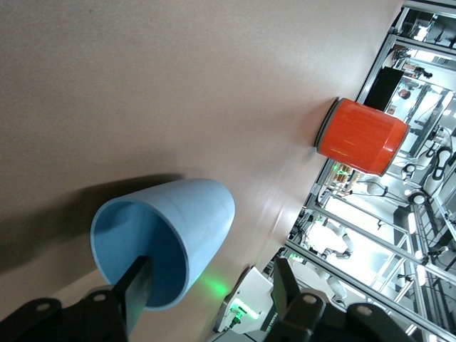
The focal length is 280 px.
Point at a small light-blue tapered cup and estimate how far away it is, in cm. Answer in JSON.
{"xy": [176, 222], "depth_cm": 16.3}
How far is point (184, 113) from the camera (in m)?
0.215
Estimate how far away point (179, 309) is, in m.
0.432
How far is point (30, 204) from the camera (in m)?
0.139
